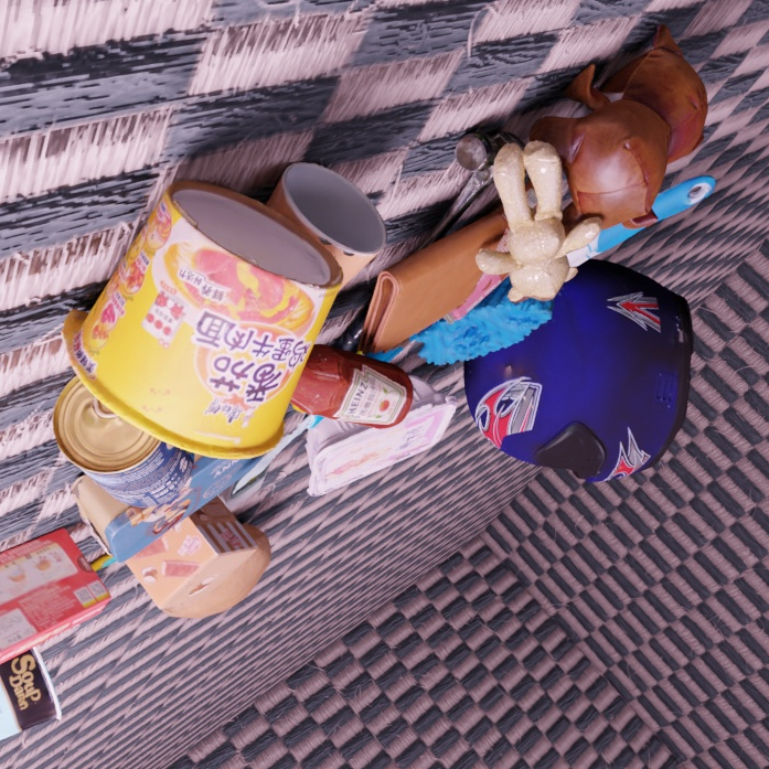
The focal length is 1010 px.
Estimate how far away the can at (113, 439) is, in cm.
70.1
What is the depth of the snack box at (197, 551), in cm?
93.8
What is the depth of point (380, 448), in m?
1.101
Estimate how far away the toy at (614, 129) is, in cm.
86.8
